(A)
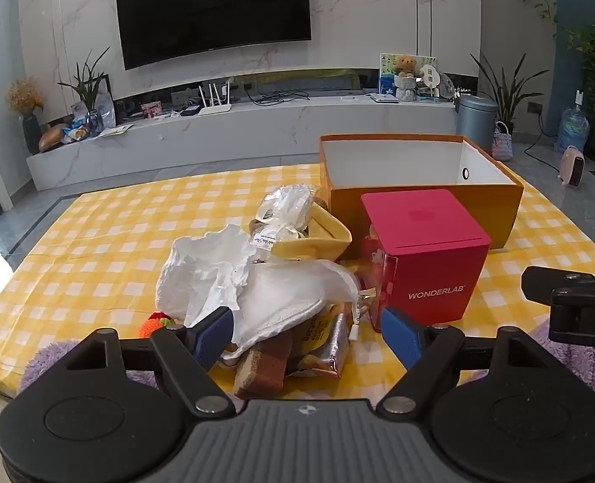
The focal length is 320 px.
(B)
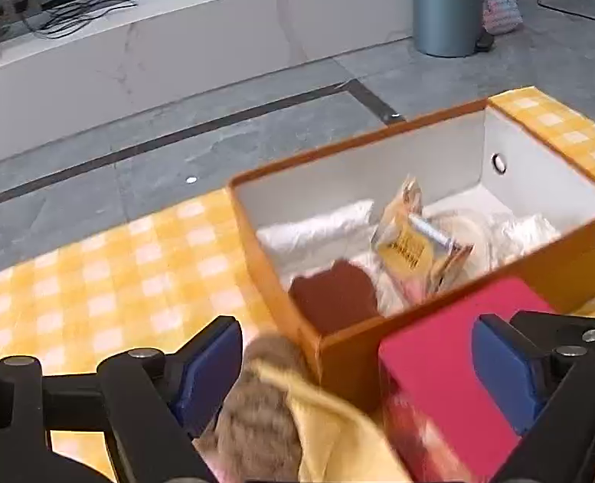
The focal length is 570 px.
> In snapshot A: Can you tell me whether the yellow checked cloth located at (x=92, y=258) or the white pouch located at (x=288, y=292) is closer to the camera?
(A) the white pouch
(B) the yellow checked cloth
A
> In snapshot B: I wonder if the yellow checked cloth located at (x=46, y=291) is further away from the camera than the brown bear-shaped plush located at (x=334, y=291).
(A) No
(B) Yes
B
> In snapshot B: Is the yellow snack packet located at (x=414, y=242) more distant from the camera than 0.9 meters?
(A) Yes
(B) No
B
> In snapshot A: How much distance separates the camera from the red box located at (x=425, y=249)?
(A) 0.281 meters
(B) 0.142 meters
A
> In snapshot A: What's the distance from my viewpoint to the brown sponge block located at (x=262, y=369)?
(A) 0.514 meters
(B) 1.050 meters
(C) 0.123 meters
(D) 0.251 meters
D
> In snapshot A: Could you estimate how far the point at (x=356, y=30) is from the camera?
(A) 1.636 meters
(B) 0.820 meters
A
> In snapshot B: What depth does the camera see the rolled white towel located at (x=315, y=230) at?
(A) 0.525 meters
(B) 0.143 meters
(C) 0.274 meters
A
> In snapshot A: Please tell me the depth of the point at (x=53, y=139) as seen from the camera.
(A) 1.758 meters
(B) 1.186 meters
A
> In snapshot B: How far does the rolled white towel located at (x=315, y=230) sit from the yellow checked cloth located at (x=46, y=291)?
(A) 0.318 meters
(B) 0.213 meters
A
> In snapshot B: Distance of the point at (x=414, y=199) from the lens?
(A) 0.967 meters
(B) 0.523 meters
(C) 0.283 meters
B
